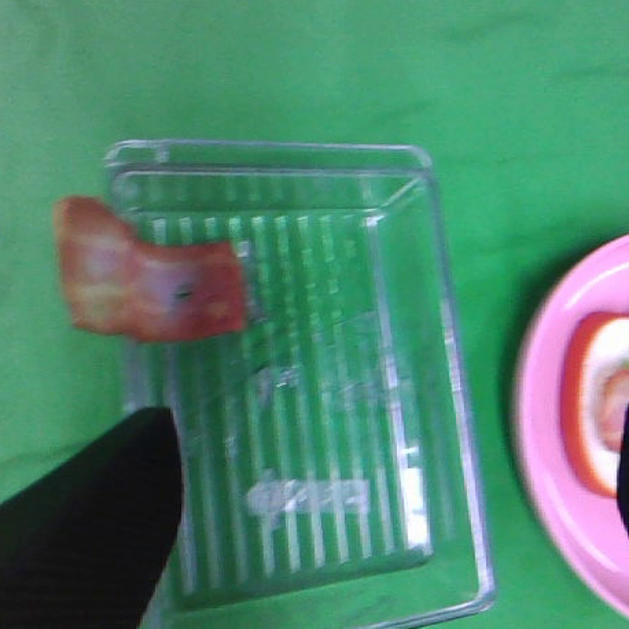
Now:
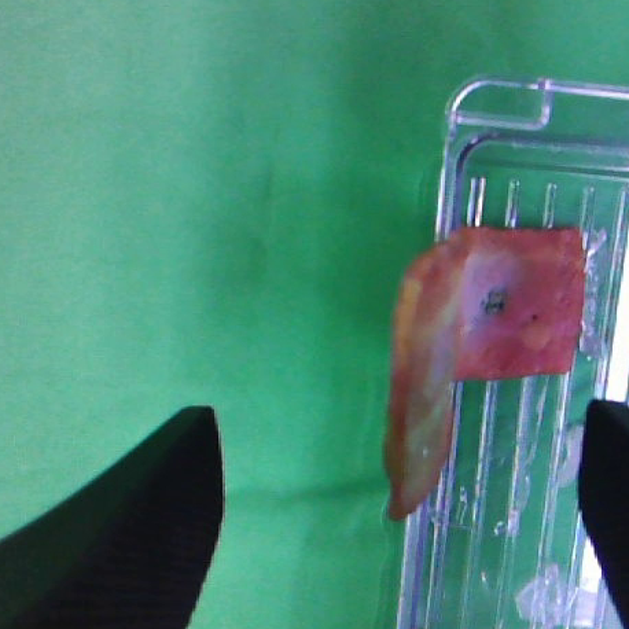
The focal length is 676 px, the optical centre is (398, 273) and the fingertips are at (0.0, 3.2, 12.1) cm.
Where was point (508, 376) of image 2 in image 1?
[201, 337]
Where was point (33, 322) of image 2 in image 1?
out of view
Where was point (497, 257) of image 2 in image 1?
[178, 264]
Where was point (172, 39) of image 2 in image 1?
out of view
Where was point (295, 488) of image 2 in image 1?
[57, 448]
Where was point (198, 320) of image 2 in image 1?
out of view
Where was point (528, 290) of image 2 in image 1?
[204, 282]
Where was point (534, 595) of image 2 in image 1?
[258, 494]
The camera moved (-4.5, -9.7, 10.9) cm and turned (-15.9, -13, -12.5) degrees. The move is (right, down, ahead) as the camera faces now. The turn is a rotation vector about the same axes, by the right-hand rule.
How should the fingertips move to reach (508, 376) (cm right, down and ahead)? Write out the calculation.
Match in image 1: (201, 337)
Lens distortion: small
Corrected for the turn = (201, 337) rotated by (15.9, 13, 12.5) degrees = (369, 123)
Parallax in y = 123 - 376 = -253 px
Pixels from centre = 123 - 273 = -150 px
Depth = (focal length * move down - pixels from centre * move ahead) / parallax = (676 * (-9.7) - (-150) * 10.9) / (-253) = (-6557.2 - (-1635)) / (-253) = -4922.2 / (-253) = 19.5 cm
Right of the camera = (x - centre x) * depth / focal length = (508 - 398) * 19.5 / 676 = 3.2 cm
Down from the camera = (y - centre y) * depth / focal length = (376 - 273) * 19.5 / 676 = 3.0 cm
From the fingertips = (right, down, depth) - fingertips = (3.2, 3.0, 19.5) - (0.0, 3.2, 12.1) = (3.2, -0.2, 7.4) cm
Between the fingers? no
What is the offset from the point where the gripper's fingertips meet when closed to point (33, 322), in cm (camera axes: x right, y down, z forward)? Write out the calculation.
Match in image 1: out of view, so can't triangulate
Estimated depth ~ 18.7 cm
Right of the camera = (x - centre x) * depth / focal length = (33 - 398) * 18.7 / 676 = -10.1 cm
Down from the camera = (y - centre y) * depth / focal length = (322 - 273) * 18.7 / 676 = 1.4 cm
From the fingertips = (right, down, depth) - fingertips = (-10.1, 1.4, 18.7) - (0.0, 3.2, 12.1) = (-10.1, -1.8, 6.6) cm
Between the fingers? no
